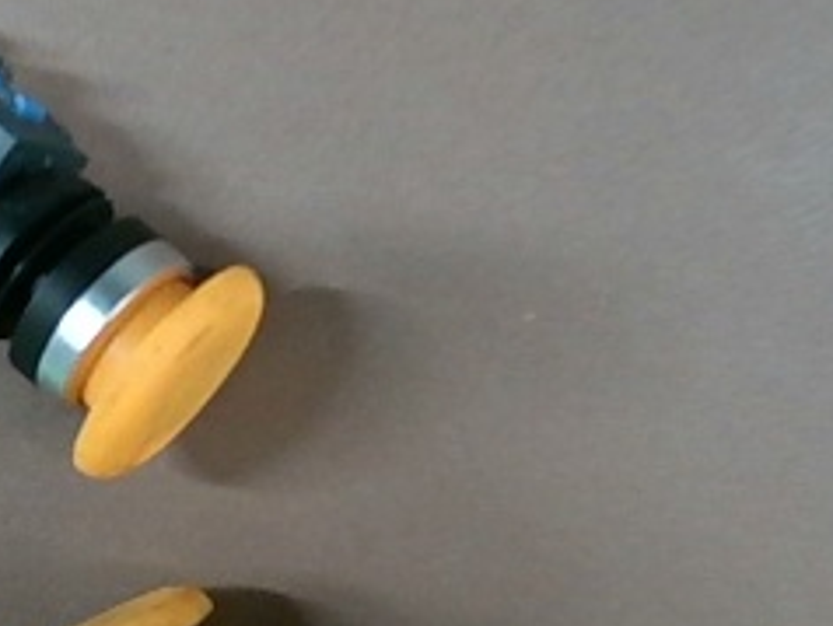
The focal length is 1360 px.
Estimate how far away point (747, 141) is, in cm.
19.8
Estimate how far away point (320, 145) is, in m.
0.21
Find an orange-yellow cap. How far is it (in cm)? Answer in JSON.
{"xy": [169, 351], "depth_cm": 18.4}
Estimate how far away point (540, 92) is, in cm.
20.5
